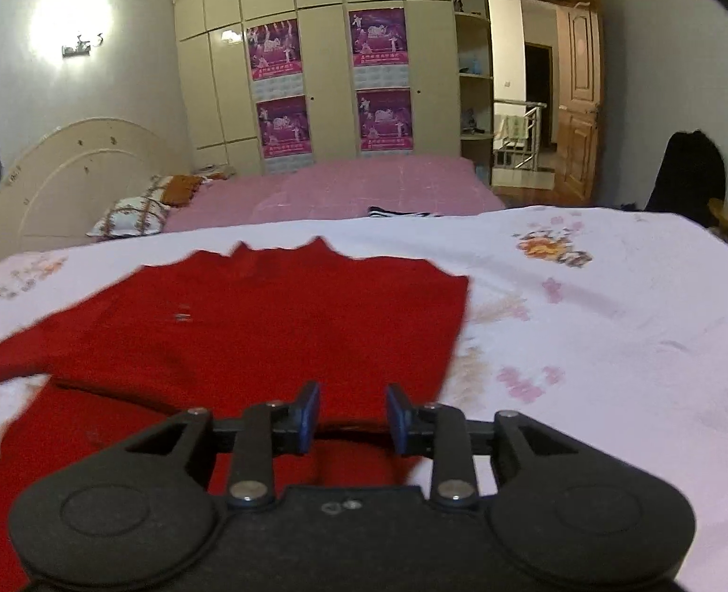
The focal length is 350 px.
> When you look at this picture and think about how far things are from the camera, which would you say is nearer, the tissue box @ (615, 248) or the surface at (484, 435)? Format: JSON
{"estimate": null}
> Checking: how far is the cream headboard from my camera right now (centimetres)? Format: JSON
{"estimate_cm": 127.0}
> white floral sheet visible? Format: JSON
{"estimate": true}
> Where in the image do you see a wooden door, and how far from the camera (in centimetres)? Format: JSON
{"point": [579, 104], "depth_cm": 214.3}
